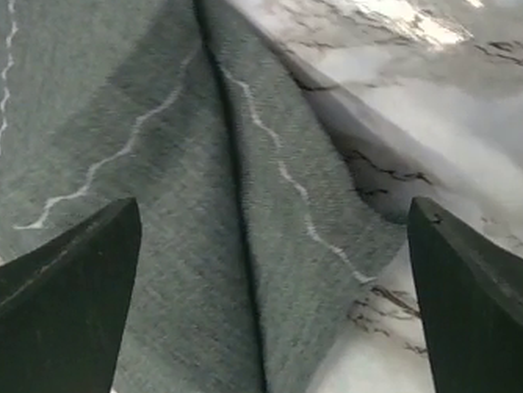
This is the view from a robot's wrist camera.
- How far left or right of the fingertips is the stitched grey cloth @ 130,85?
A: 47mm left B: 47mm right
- A
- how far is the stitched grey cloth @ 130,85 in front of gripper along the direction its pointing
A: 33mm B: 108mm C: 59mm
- C
